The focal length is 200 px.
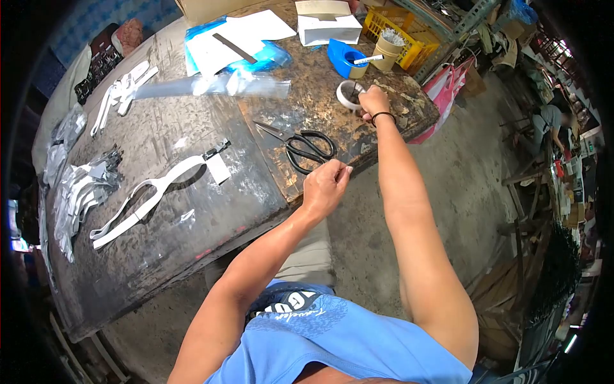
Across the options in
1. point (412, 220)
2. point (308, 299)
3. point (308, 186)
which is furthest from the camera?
point (308, 186)

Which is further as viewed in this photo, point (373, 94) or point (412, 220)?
point (373, 94)

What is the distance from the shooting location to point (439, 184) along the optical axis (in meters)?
1.333

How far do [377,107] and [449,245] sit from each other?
147.9 centimetres

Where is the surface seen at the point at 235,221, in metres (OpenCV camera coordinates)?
(-0.169, 0.059, 0.428)

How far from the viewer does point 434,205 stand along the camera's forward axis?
1332mm

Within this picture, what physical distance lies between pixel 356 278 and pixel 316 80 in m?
1.146

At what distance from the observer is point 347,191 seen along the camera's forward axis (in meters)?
1.294

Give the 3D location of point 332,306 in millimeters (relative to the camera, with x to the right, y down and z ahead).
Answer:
(40, 187, 292)

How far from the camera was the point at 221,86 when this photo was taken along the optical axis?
1.604 feet

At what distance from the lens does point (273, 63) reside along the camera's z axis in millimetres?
513

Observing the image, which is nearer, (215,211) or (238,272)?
(238,272)

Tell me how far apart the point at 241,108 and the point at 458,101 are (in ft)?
6.857

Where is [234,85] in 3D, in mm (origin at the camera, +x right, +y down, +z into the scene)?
(-227, -337, 501)

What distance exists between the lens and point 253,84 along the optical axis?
1.638ft

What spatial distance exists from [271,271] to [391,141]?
33.7 cm

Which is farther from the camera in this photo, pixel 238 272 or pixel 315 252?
pixel 315 252

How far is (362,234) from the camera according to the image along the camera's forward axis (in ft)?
4.078

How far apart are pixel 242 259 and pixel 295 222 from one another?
0.117 meters

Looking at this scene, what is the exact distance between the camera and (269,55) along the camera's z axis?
50.3cm

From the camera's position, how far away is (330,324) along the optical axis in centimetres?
24.3

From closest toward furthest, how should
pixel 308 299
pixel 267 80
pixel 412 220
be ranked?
pixel 412 220 < pixel 308 299 < pixel 267 80

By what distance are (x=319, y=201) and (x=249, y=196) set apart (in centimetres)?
18.0
